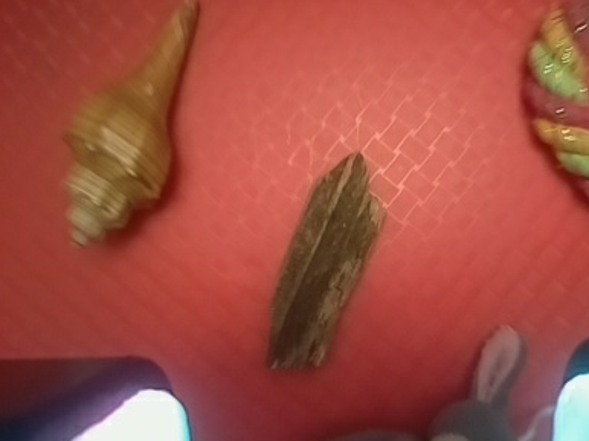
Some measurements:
From the image, estimate how long the wood chip really is.
~66 mm
Could you tell me the width of the wood chip?
~23 mm
What depth would a depth sensor at the camera report for the wood chip?
~151 mm
